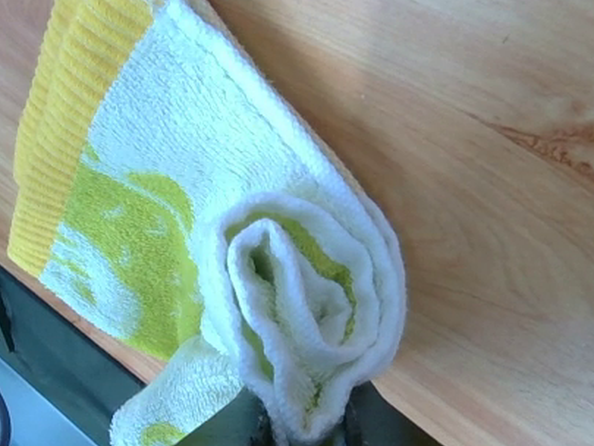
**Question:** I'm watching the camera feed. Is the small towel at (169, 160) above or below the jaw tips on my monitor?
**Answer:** Above

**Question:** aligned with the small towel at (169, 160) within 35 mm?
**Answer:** No

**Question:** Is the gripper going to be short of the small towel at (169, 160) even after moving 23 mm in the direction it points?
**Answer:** Yes

